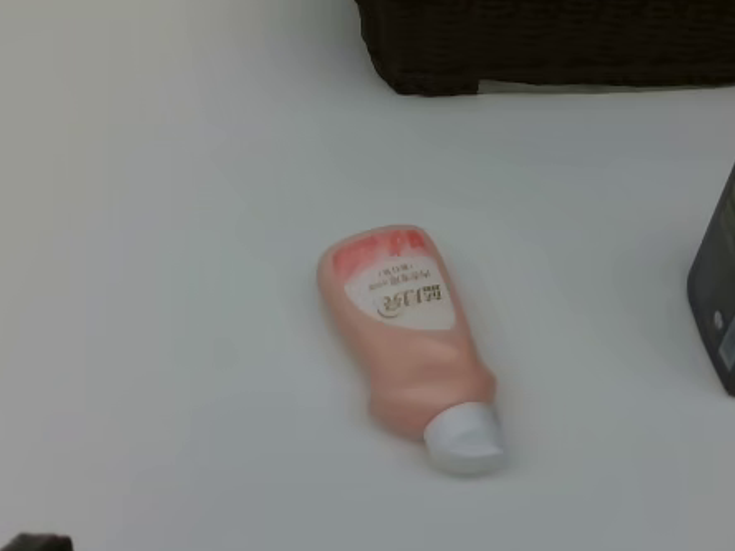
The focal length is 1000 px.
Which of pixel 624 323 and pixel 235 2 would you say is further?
pixel 235 2

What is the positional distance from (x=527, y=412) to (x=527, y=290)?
6.5 cm

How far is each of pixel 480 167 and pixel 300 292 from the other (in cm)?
11.7

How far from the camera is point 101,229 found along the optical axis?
0.47 m

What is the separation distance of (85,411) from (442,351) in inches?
5.82

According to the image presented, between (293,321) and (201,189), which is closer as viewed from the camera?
(293,321)

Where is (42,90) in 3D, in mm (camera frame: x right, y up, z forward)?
(-167, 95, 527)

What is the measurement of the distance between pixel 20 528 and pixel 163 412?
0.07 metres

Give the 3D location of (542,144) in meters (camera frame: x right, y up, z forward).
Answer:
(0.088, 0.066, 0.511)

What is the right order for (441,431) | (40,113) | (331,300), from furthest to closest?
(40,113), (331,300), (441,431)

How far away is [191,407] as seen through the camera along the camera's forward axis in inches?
16.23

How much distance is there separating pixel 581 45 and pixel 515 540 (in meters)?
0.25

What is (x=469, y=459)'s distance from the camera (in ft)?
1.24

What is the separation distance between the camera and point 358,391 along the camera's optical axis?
41.9 cm

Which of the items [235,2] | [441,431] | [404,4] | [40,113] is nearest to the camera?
[441,431]

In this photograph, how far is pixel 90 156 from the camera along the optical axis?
50.0 cm

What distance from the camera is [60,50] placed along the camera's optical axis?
546 mm

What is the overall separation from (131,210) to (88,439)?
12.2 centimetres

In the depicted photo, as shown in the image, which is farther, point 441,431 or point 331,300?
point 331,300

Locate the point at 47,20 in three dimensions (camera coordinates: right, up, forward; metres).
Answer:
(-0.175, 0.139, 0.561)

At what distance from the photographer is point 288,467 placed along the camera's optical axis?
396 millimetres

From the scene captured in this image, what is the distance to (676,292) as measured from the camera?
0.45 meters

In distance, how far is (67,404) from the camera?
0.41 m
